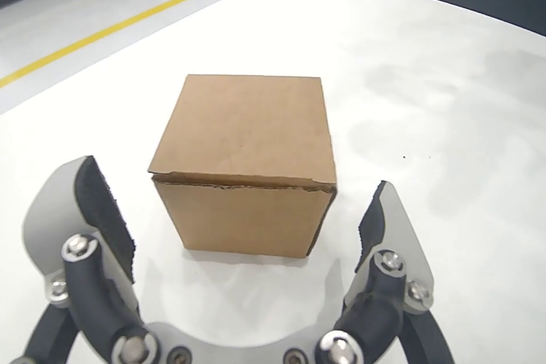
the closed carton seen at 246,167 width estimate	8 centimeters
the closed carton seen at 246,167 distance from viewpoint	12 centimeters
